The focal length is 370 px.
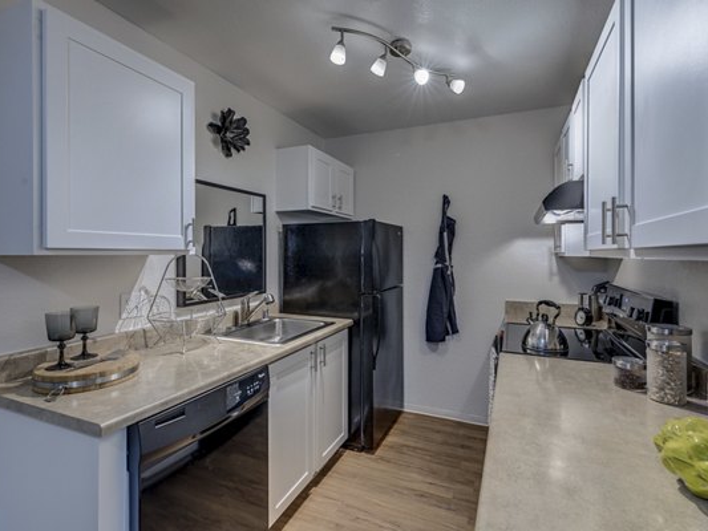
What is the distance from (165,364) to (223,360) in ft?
0.75

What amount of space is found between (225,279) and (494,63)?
2054mm

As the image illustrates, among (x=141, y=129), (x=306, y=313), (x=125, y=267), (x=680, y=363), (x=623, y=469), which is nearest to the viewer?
(x=623, y=469)

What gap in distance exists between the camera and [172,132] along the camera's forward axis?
62.1 inches

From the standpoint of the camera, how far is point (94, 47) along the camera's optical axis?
1.28 metres

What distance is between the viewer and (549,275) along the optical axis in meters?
2.75

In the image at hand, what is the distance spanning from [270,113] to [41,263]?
71.5 inches

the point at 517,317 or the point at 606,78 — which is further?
the point at 517,317

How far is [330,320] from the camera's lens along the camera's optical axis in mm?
2557

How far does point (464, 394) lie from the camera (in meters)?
3.02

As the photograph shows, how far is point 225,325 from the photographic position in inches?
90.5

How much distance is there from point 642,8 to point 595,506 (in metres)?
1.18

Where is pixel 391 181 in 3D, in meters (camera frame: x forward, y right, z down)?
(3.27, 0.34, -0.76)

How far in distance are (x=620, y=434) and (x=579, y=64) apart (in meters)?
2.02

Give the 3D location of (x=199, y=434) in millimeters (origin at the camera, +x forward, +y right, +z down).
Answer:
(1328, -553, 610)

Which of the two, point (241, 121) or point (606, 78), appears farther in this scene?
point (241, 121)

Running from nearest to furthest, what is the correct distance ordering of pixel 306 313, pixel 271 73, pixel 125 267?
pixel 125 267 → pixel 271 73 → pixel 306 313

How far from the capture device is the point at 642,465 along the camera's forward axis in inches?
32.9

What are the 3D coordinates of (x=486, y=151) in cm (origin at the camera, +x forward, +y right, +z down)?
(295, 108, -92)

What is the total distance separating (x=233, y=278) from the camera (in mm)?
2373

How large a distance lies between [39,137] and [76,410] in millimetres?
850

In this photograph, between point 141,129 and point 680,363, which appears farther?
point 141,129

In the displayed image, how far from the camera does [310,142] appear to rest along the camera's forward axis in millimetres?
3286
